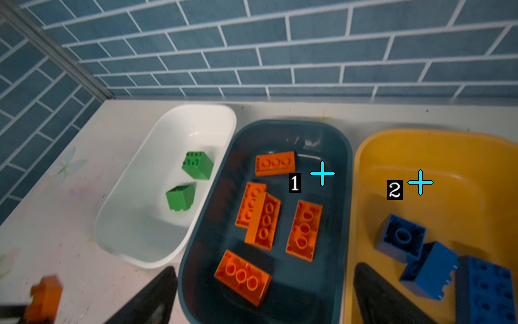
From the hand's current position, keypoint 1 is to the right.
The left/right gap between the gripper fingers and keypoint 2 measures 212 mm to the right.
